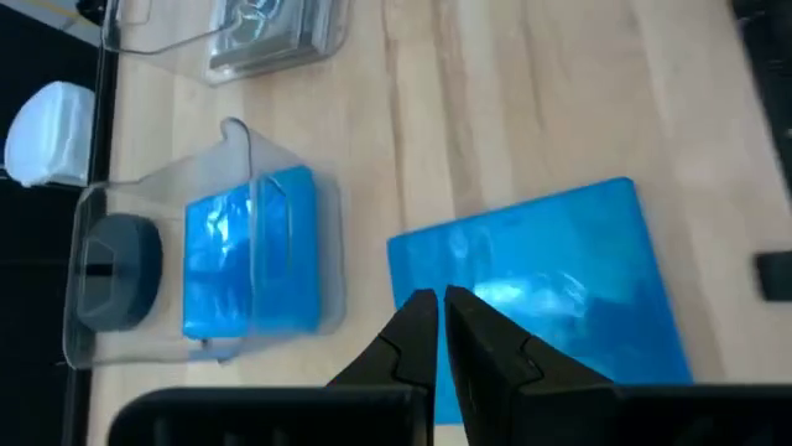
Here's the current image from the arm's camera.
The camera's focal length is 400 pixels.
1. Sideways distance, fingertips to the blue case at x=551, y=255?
84 mm to the right
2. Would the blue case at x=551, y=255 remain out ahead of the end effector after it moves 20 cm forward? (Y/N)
N
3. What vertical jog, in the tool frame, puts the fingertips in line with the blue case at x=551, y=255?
47 mm down
